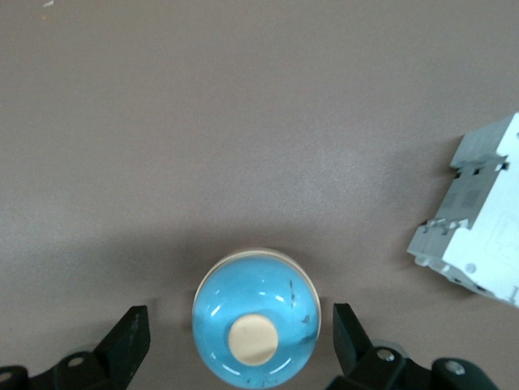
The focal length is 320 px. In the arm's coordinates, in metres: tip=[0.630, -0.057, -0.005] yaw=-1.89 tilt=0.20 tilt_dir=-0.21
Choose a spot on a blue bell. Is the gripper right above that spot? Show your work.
Blue bell: pixel (257, 319)
Spot straight below the gripper: (240, 310)
Gap right in the image ≈ 0.010 m
Gap up in the image ≈ 0.007 m, after correcting for the viewing angle (in raw pixels, the point is below the landing spot)
Image right, in the arm's axes = (cos(yaw), sin(yaw)) = (cos(-1.89), sin(-1.89)) = (-0.314, -0.949)
Image up, in the arm's axes = (-sin(yaw), cos(yaw)) = (0.949, -0.314)
Move = gap right × image right + gap up × image up = 0.010 × (-0.314, -0.949) + 0.007 × (0.949, -0.314) = (0.004, -0.012) m
Target = tip + move = (0.630, -0.057) + (0.004, -0.012) = (0.634, -0.069) m
Distance to move = √(0.004² + (-0.012)²) = 0.013 m
Lined up (within 0.02 m)? 0.013 < 0.02, so yes
